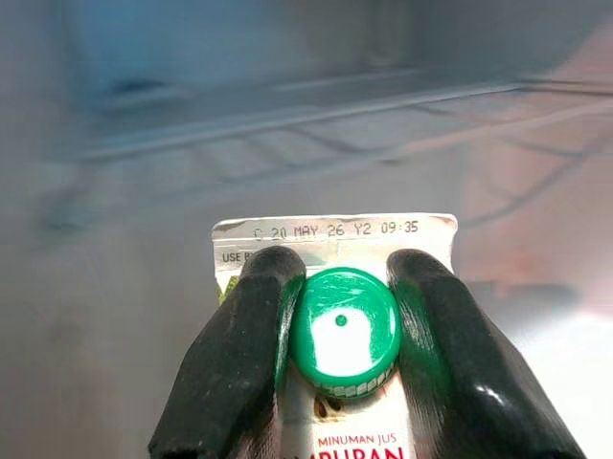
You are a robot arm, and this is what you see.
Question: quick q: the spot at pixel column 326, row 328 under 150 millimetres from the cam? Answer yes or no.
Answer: yes

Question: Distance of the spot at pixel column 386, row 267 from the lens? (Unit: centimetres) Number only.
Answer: 10.0

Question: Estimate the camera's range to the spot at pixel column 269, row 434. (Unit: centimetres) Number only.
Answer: 6.2

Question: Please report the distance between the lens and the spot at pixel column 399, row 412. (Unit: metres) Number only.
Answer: 0.088

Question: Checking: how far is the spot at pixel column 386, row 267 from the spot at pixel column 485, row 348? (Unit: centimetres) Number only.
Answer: 4.1

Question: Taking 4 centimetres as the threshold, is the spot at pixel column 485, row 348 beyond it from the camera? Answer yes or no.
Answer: yes

